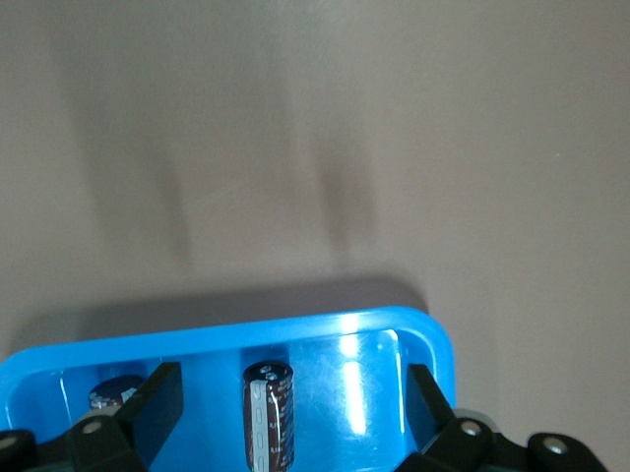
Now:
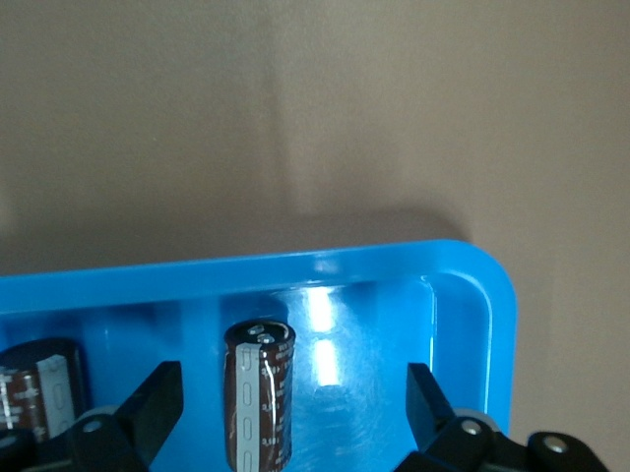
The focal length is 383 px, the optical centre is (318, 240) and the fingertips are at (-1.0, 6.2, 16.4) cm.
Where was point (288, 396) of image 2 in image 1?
[289, 417]
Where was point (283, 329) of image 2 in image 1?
[284, 369]
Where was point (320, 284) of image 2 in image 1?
[309, 339]
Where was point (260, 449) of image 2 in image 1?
[269, 455]
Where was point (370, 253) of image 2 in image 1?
[344, 316]
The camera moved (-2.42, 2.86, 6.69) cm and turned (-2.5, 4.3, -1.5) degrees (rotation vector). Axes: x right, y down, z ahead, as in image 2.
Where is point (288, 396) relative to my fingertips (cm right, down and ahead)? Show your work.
Match in image 1: (289, 417)
Lens distortion: small
Corrected for the turn = (289, 417) rotated by (2.5, -4.3, 1.5) degrees = (256, 397)
Shift in x = 256 - 288 = -32 px
Pixels from centre = 256 - 318 = -62 px
Depth = (focal length * move right - pixels from centre * move ahead) / shift = (383 * (-2.42) - (-62) * 6.69) / (-32) = (-926.86 - (-414.78)) / (-32) = -512.08 / (-32) = 16.0 cm
Right of the camera = (x - centre x) * depth / focal length = (288 - 318) * 16.0 / 383 = -1.3 cm
Down from the camera = (y - centre y) * depth / focal length = (396 - 240) * 16.0 / 383 = 6.5 cm
From the fingertips = (right, down, depth) - fingertips = (-1.3, 6.5, 16.0) - (-1.0, 6.2, 16.4) = (-0.3, 0.3, -0.4) cm
Is that point where the fingertips would close? yes
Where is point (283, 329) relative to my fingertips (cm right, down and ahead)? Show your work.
Match in image 1: (284, 369)
Lens distortion: small
Corrected for the turn = (284, 369) rotated by (2.5, -4.3, 1.5) degrees = (252, 351)
Shift in x = 252 - 283 = -31 px
Pixels from centre = 252 - 318 = -66 px
Depth = (focal length * move right - pixels from centre * move ahead) / shift = (383 * (-2.42) - (-66) * 6.69) / (-31) = (-926.86 - (-441.54)) / (-31) = -485.32 / (-31) = 15.7 cm
Right of the camera = (x - centre x) * depth / focal length = (283 - 318) * 15.7 / 383 = -1.4 cm
Down from the camera = (y - centre y) * depth / focal length = (329 - 240) * 15.7 / 383 = 3.6 cm
From the fingertips = (right, down, depth) - fingertips = (-1.4, 3.6, 15.7) - (-1.0, 6.2, 16.4) = (-0.4, -2.6, -0.7) cm
Is that point where the fingertips would close? no
